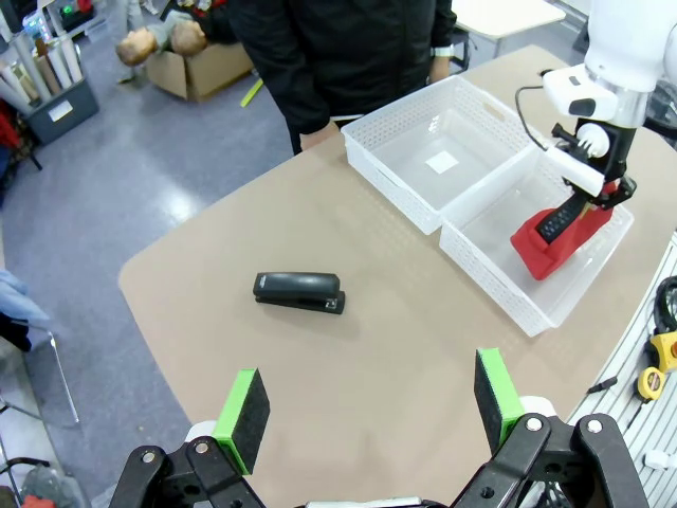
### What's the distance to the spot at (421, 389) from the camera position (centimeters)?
45.9

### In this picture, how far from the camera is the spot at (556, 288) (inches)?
20.6

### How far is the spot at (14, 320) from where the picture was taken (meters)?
1.180

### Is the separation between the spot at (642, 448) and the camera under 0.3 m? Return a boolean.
false

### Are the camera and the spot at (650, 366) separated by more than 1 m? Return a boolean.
false

